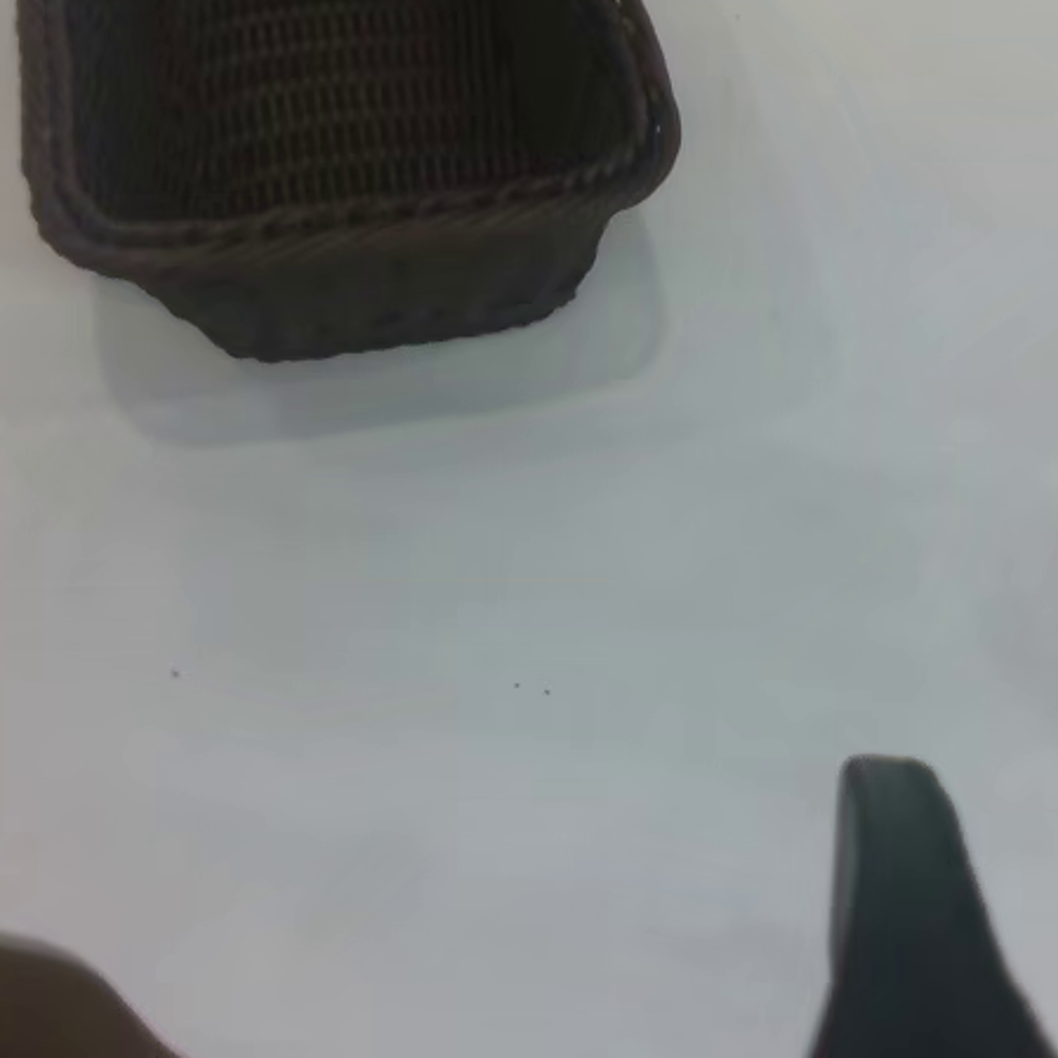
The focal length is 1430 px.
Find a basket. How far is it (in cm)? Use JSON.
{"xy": [338, 151], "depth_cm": 55.9}
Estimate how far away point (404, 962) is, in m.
0.415
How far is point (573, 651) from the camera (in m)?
0.469
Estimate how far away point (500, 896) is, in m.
0.427
